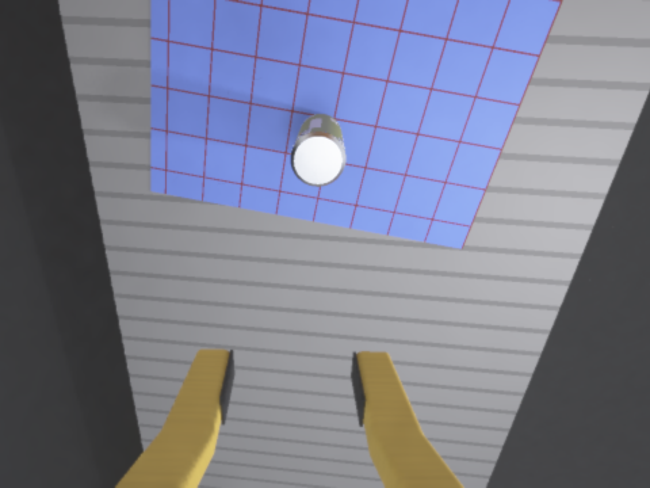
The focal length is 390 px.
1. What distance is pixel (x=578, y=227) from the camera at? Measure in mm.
Somewhere near 543mm.
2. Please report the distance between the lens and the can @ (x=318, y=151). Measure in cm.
36cm from the camera.
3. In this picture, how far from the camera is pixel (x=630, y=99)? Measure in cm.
48cm from the camera.
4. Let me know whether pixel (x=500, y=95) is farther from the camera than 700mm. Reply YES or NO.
NO
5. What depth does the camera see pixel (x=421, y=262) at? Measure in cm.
Roughly 57cm.
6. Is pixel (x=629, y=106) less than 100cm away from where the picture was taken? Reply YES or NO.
YES
